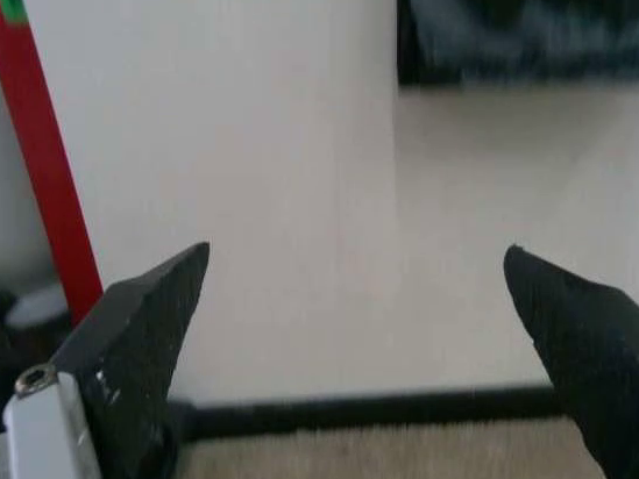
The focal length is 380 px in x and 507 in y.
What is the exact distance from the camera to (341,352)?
1.868 feet

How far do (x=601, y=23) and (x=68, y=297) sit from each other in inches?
33.27

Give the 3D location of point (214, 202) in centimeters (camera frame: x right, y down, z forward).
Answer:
(-13.6, -3.5, 49.5)

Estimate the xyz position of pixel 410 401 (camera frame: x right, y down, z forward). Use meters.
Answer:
(0.147, 0.197, 0.598)

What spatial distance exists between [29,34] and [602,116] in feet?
2.573

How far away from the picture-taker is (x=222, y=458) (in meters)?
0.581

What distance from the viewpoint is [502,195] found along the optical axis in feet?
1.594

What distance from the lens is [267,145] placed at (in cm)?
46.9

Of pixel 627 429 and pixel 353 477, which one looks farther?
pixel 353 477

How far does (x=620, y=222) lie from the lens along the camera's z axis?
496 millimetres

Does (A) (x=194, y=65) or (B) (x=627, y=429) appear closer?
(B) (x=627, y=429)

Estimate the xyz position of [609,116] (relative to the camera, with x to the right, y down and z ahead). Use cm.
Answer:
(35.2, -11.1, 45.2)

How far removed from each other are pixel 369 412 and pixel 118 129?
0.471 meters

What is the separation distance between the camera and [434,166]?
475 millimetres

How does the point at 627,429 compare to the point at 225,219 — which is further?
the point at 225,219

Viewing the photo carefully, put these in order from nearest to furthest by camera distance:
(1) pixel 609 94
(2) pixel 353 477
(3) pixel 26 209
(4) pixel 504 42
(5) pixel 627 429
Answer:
(5) pixel 627 429, (4) pixel 504 42, (1) pixel 609 94, (2) pixel 353 477, (3) pixel 26 209

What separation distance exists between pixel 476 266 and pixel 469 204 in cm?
7.4

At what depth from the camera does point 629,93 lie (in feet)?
1.453

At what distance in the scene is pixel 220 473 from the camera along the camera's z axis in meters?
0.563

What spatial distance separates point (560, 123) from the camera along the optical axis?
17.91 inches

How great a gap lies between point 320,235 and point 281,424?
257mm

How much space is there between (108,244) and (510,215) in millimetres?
543

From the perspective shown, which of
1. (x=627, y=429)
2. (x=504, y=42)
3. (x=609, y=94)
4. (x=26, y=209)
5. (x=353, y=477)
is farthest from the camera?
(x=26, y=209)
